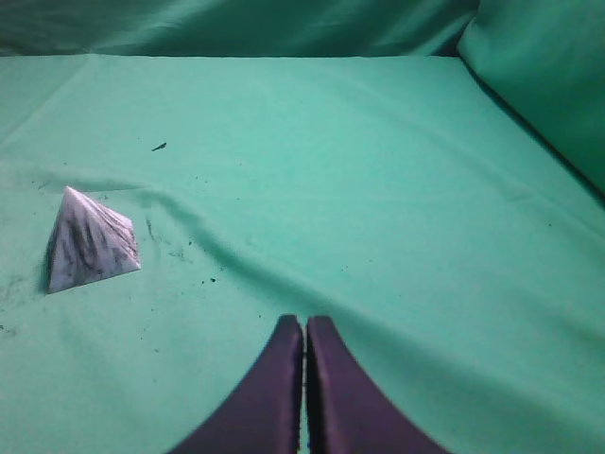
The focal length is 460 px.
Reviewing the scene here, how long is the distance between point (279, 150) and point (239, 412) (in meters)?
0.379

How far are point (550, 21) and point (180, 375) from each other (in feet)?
1.524

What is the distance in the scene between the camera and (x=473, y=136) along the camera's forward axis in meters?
0.473

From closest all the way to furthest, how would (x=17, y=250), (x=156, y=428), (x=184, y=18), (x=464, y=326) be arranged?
(x=156, y=428)
(x=464, y=326)
(x=17, y=250)
(x=184, y=18)

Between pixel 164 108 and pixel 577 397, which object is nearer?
pixel 577 397

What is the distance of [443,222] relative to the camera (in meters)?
0.361

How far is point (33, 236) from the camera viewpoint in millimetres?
340

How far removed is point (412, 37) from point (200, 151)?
1.274 ft

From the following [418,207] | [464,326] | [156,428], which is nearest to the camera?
[156,428]

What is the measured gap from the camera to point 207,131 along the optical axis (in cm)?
47.1

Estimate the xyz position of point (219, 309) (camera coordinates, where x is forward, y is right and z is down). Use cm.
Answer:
(28.5, -5.2, 6.1)

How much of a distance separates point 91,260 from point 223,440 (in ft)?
0.875

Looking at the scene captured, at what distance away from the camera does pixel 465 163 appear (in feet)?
1.419

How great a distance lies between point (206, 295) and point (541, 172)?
1.035ft

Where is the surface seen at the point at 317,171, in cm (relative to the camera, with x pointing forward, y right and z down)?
(41.4, 1.1, -3.4)

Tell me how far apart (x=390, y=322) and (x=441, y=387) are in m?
0.047

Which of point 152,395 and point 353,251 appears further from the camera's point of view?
point 353,251

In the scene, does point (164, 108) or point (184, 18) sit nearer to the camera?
point (164, 108)

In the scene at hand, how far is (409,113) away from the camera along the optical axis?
0.512 m

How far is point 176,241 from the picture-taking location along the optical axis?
0.335 metres

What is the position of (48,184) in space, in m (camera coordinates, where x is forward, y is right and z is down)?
(0.392, -0.214, -0.021)

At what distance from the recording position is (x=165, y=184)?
0.395m

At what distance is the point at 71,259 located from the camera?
297mm
